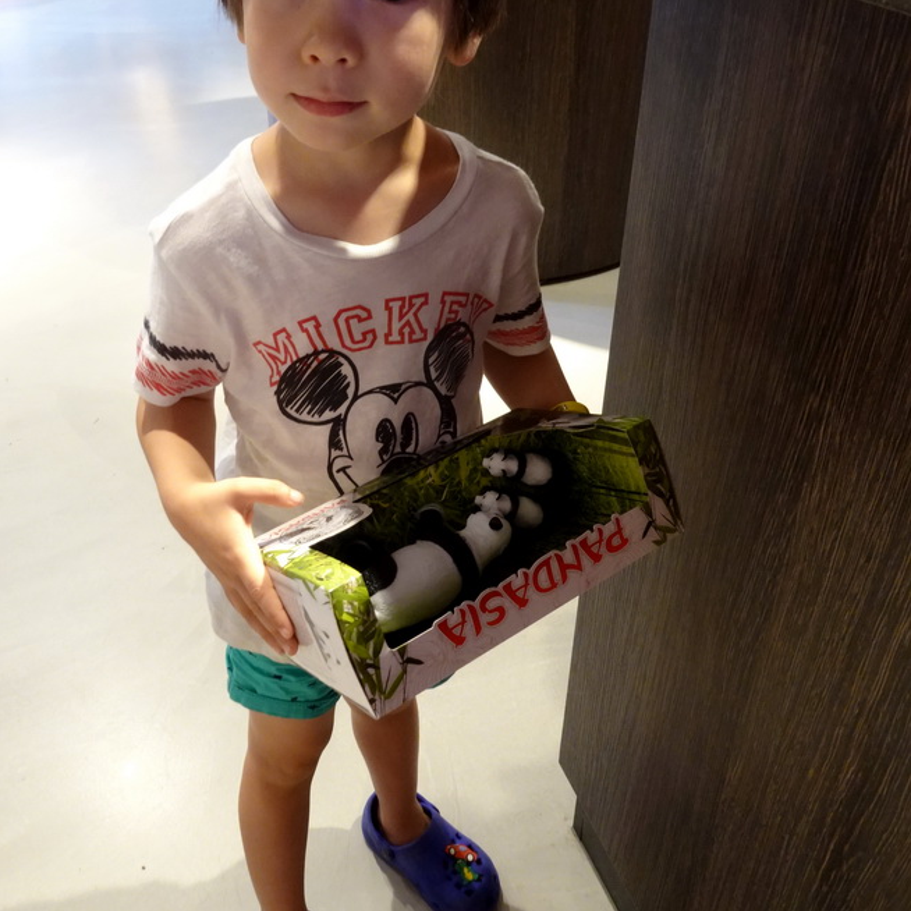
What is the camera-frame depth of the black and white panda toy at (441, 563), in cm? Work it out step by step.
Edges: (493, 511), (386, 634)
True size across the view ≈ 8.6 cm
Size in the image = √((493 − 386)² + (634 − 511)²) = 163 px
Focal length ≈ 1030 px
Depth = focal length × true size / size in the image = 1030 × 8.6 / 163 = 54.3 cm
